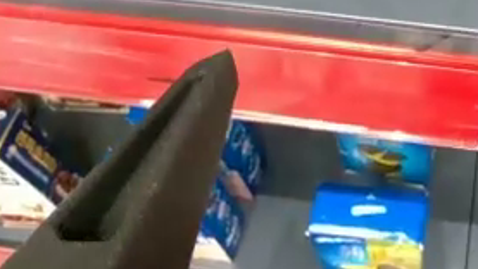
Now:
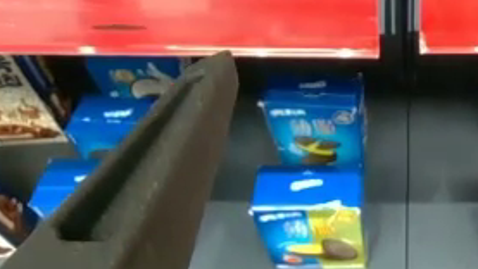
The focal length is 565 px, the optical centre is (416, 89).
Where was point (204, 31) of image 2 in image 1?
[276, 99]
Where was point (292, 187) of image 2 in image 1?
[353, 211]
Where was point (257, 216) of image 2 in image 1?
[314, 237]
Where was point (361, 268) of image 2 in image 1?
out of view
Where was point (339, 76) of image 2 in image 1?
hidden
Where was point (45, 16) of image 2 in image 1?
[98, 61]
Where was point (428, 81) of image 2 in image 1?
out of view
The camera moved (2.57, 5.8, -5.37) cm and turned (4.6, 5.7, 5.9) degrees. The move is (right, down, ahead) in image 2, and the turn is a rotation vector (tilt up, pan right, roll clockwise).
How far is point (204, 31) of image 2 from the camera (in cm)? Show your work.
Same point in image 1: (276, 99)
Lens distortion: small
Corrected for the turn = (276, 99) rotated by (-4.6, -5.7, -5.9) degrees = (218, 163)
Parallax in y = 163 − 31 = 132 px
Pixels from centre = 163 − 89 = 74 px
Depth = (focal length × move down − pixels from centre × move ahead) / parallax = (565 × 5.8 − 74 × (-5.37)) / 132 = (3277 − (-397.38)) / 132 = 3674.38 / 132 = 27.8 cm
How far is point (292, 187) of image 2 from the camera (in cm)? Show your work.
Same point in image 1: (353, 211)
Lens distortion: small
Corrected for the turn = (353, 211) rotated by (-4.6, -5.7, -5.9) degrees = (309, 271)
Parallax in y = 271 − 187 = 84 px
Pixels from centre = 271 − 89 = 182 px
Depth = (focal length × move down − pixels from centre × move ahead) / parallax = (565 × 5.8 − 182 × (-5.37)) / 84 = (3277 − (-977.34)) / 84 = 4254.34 / 84 = 50.6 cm
